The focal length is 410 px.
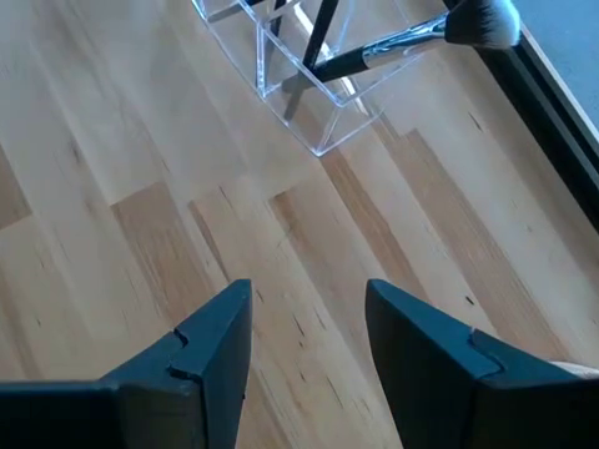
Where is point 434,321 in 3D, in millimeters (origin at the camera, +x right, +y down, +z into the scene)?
(27, 19, 82)

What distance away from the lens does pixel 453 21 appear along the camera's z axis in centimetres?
17.7

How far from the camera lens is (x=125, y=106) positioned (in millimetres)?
264

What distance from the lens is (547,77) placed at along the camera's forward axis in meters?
0.277

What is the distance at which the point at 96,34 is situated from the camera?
271 millimetres

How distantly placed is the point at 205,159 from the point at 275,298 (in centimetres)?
10.0

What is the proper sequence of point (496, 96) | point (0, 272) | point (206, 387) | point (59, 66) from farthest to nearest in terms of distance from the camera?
point (496, 96) → point (59, 66) → point (0, 272) → point (206, 387)

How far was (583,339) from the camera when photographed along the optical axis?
26.8 cm

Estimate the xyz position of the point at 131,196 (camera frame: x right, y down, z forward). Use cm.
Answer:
(-10.7, -1.8, 25.5)

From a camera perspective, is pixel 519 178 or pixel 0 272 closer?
pixel 0 272

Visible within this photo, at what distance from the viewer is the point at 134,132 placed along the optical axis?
0.859ft

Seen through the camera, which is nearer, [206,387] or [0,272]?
[206,387]

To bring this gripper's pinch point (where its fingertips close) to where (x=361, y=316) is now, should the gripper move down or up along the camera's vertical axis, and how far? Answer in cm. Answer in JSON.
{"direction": "down", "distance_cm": 3.8}

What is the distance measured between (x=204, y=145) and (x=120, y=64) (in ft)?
0.266

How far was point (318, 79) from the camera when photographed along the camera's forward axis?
0.777ft

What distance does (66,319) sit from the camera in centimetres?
23.9

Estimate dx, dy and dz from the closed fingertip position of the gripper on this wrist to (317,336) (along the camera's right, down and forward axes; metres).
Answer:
(0.006, 0.050, 0.143)

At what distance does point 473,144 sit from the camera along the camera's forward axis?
0.283 metres

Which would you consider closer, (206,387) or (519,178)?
(206,387)

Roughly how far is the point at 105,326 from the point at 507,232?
10.33 inches

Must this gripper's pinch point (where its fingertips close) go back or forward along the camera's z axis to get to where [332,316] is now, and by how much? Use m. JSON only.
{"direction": "forward", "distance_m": 0.145}

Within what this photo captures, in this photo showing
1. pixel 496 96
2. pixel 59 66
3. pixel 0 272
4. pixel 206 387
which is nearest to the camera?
pixel 206 387

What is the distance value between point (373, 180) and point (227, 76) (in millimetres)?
120

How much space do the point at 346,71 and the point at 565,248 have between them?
0.188m

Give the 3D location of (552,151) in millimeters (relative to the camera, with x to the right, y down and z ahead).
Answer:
(170, -49, 283)

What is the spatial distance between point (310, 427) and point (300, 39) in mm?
252

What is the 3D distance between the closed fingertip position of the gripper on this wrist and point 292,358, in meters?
0.153
